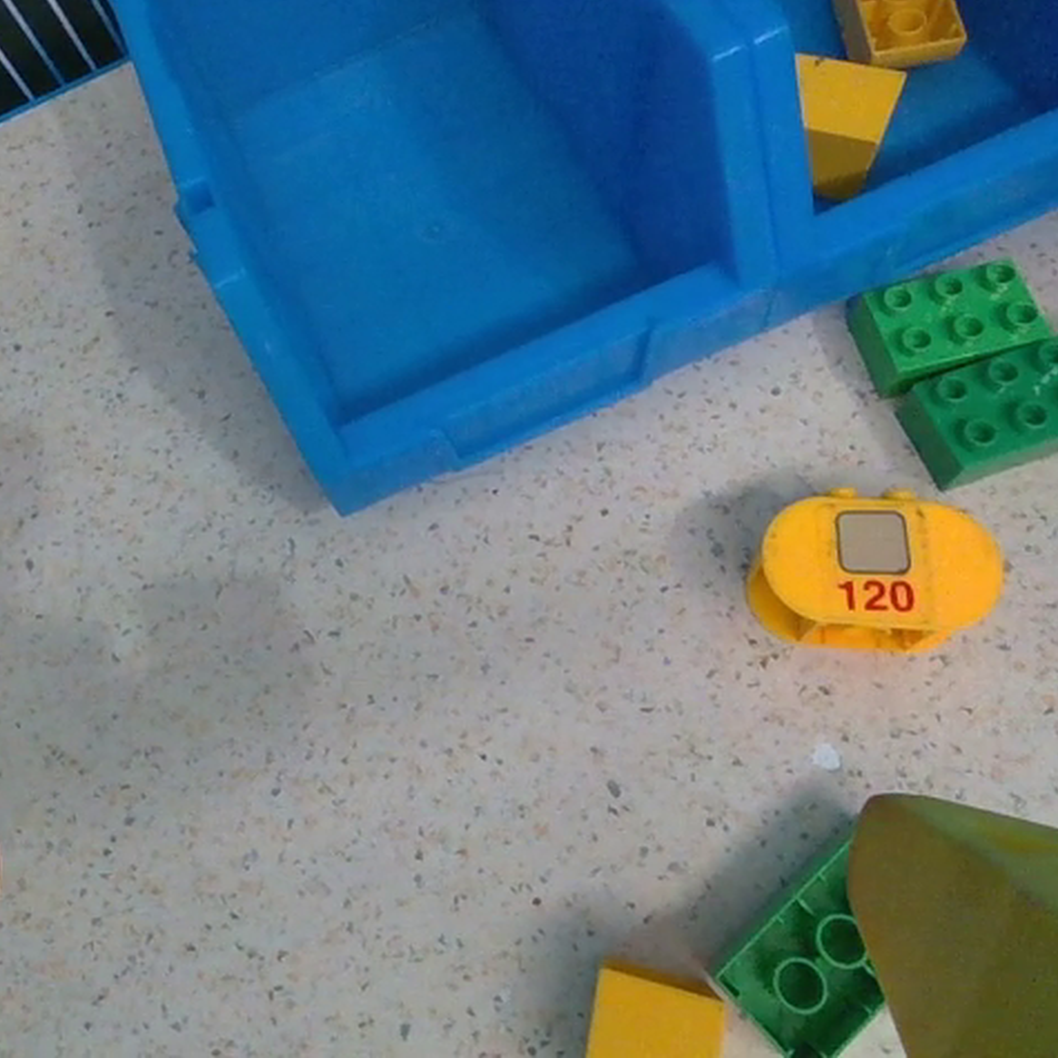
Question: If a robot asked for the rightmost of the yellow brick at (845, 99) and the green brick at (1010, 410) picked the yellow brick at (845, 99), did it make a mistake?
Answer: yes

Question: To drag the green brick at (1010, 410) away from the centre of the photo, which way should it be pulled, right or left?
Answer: right

